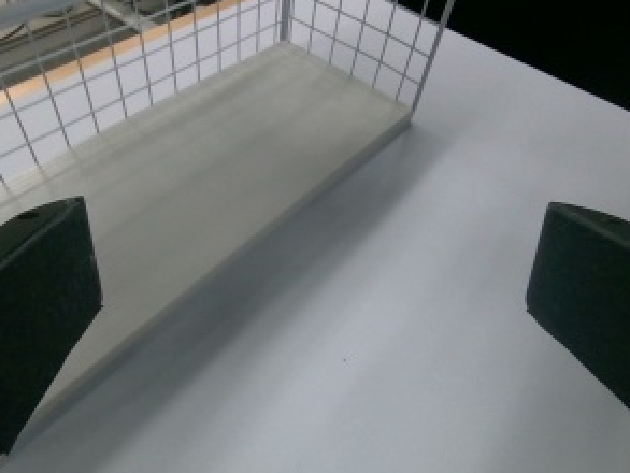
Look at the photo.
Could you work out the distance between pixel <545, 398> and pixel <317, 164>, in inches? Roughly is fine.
8 inches

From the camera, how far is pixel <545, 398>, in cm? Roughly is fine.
28 centimetres

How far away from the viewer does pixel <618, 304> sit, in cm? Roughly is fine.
7 centimetres

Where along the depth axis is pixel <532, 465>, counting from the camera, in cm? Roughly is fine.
25 centimetres

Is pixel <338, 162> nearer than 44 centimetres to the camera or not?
yes

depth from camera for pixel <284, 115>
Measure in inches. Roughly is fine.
15 inches

